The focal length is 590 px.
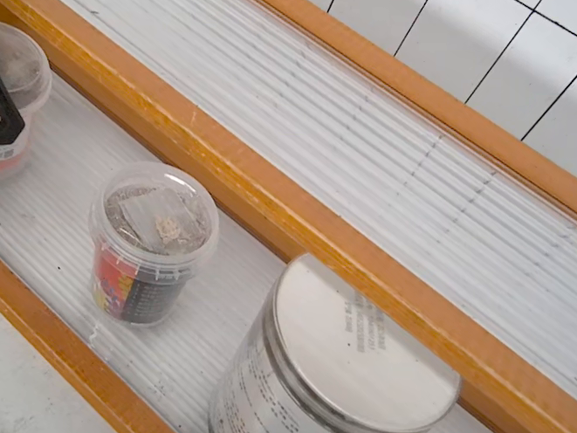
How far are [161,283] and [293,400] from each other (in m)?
0.100

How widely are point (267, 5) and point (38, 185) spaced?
7.60 inches

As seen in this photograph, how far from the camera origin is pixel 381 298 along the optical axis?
217 mm

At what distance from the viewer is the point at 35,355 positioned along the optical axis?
1.028ft

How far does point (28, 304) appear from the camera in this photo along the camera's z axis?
0.310m

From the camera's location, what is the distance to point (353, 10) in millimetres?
598

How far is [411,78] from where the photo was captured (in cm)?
32.1

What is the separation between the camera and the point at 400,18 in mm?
583

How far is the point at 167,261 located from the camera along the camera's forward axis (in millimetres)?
289

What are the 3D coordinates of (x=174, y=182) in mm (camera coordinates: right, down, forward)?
(-66, -17, 321)

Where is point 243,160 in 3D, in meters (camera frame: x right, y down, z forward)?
(-0.019, -0.020, 0.229)

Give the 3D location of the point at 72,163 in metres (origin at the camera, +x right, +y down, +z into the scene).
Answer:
(-0.161, -0.036, 0.412)

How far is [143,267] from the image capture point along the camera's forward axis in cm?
28.6

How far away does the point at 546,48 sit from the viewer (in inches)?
21.28

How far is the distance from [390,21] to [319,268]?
38.0 cm
